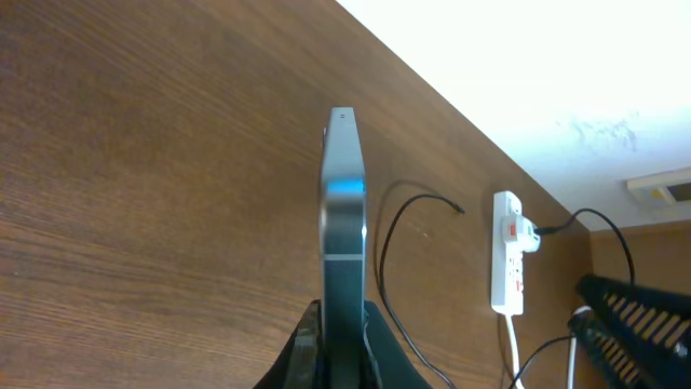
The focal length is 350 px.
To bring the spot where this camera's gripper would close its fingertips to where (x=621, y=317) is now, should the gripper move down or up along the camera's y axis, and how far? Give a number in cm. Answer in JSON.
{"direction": "down", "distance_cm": 4.6}

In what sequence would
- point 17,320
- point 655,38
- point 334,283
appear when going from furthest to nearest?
1. point 655,38
2. point 17,320
3. point 334,283

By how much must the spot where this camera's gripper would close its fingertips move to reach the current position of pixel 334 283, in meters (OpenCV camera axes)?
(-0.002, -0.016, -0.023)

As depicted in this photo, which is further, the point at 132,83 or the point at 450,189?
the point at 450,189

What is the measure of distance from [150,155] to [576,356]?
830 mm

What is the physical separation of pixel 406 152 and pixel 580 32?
10.39 inches

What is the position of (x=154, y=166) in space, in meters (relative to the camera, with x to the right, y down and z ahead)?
(-0.155, -0.023, 0.282)

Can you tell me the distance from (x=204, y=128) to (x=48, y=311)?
0.176m

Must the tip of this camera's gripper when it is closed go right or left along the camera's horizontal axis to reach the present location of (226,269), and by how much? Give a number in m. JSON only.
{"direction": "left", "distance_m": 0.102}

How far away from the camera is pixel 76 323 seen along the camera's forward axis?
231 millimetres

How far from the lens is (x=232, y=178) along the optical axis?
0.323 metres

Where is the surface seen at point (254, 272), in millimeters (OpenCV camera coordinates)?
(-83, 70, 316)

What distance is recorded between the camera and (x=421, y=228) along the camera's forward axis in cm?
47.9

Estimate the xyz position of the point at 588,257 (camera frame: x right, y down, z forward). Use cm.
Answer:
(60.4, 15.5, 86.5)

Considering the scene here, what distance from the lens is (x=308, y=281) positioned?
34.9cm

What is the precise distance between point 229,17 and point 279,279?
268mm

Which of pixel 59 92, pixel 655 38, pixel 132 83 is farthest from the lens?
pixel 655 38

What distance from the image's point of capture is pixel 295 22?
1.355ft

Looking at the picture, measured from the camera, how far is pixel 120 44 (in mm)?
285

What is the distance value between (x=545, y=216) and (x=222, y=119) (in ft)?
2.292

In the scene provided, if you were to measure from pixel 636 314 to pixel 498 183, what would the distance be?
1.449 feet

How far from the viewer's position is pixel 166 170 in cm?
28.7

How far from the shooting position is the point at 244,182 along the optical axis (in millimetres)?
329

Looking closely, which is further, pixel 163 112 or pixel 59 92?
pixel 163 112

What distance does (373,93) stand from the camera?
474 mm

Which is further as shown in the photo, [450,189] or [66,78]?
[450,189]

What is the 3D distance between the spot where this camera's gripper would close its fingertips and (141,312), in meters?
0.225
